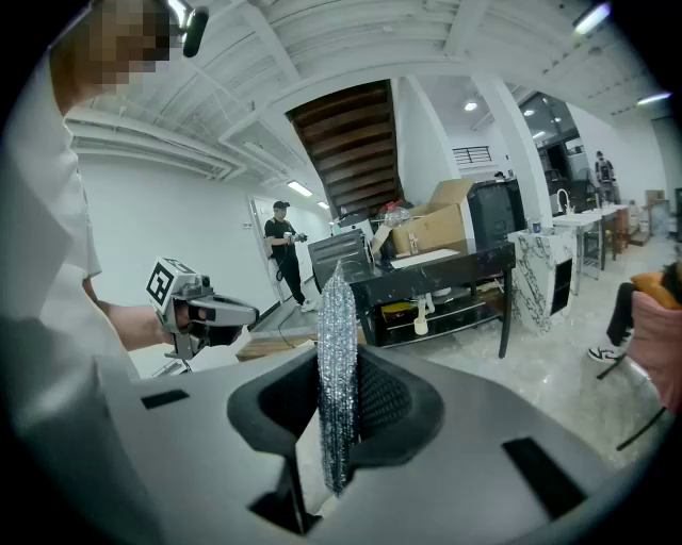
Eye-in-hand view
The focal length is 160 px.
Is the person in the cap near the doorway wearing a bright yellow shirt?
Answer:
No, the shirt is black.
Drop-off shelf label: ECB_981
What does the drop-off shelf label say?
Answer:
ECB_981
Report the point-to-point distance between the standing person @ 282,250 and the spot @ 337,350.
Answer:
218 cm.
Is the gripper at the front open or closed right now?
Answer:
It is closed around a long, sparkly silver object.
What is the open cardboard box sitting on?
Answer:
A black table.
